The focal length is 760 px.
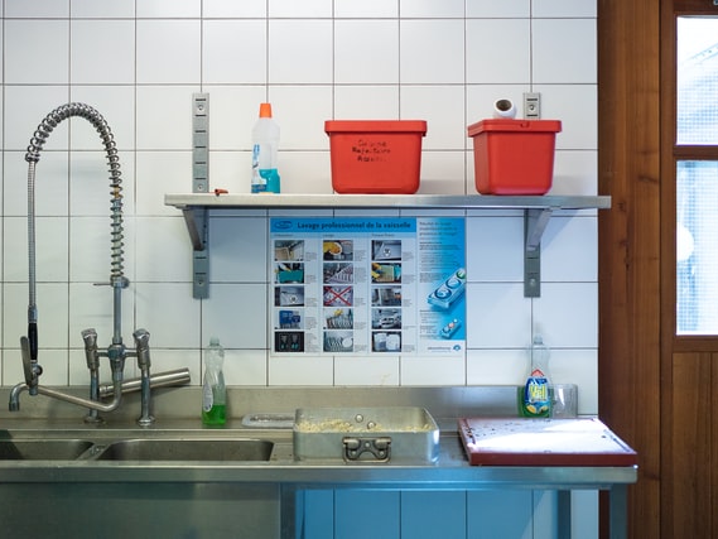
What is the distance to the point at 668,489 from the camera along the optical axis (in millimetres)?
2199

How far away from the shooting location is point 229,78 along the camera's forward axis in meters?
2.19

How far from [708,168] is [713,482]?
0.91 meters

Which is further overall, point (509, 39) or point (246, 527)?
point (509, 39)

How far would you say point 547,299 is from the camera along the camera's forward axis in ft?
7.27

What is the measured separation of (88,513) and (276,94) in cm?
121

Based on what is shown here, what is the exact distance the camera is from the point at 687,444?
220cm

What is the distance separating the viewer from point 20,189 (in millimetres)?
2185

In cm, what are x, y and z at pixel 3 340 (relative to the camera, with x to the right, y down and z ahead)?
(-103, 20, 219)

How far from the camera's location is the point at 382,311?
221 cm

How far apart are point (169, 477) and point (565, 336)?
3.87 ft

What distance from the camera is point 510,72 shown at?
7.22ft

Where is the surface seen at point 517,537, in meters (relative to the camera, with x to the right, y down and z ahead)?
(0.46, 0.77, 2.19)

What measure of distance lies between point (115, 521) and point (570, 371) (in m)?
1.30

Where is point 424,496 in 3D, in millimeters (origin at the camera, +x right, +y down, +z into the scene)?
(187, 647, 2174)

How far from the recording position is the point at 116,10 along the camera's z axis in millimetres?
2178

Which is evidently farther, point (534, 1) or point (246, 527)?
point (534, 1)

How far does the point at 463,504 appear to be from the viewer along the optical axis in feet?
7.15

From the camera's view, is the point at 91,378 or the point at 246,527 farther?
the point at 91,378

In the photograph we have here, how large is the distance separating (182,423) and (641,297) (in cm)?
135

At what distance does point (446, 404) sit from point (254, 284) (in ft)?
2.13
